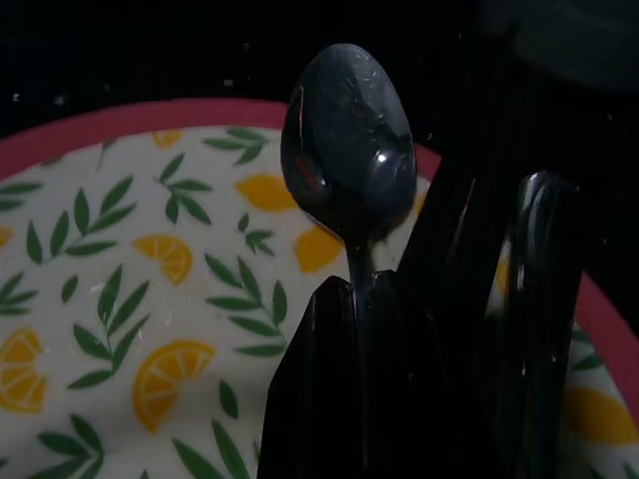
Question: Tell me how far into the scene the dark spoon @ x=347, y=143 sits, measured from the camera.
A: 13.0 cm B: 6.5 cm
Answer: A

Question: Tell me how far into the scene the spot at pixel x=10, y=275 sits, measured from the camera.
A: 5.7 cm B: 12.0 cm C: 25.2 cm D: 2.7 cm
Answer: B

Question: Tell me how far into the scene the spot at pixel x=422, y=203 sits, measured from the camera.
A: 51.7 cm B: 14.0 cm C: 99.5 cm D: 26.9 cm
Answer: B

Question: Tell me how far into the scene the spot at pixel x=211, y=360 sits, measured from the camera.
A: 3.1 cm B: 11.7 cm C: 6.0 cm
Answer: B

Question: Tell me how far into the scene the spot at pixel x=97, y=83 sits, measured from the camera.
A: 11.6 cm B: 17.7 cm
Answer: B

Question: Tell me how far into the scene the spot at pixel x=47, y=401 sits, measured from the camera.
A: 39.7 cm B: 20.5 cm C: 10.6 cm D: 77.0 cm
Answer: C

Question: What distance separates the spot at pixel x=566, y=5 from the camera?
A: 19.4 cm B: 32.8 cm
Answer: A

